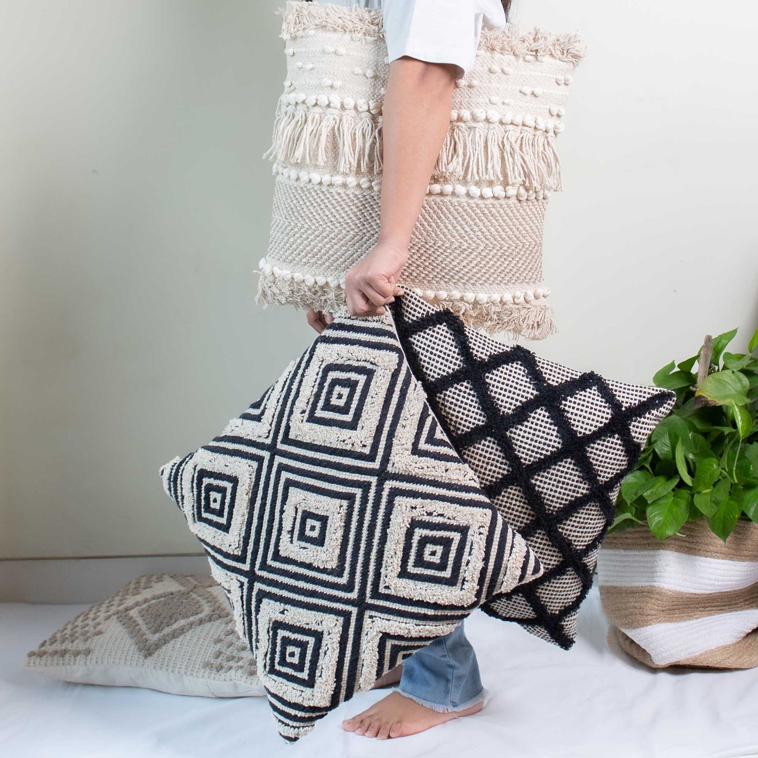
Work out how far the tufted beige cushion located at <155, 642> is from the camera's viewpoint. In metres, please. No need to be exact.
approx. 1.62 m
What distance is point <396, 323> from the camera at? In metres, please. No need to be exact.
approx. 1.20 m
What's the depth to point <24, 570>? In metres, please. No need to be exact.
approx. 1.84 m
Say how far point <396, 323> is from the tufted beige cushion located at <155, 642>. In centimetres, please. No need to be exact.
approx. 71 cm
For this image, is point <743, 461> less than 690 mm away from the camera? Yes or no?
no
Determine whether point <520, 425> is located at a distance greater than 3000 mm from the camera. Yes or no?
no
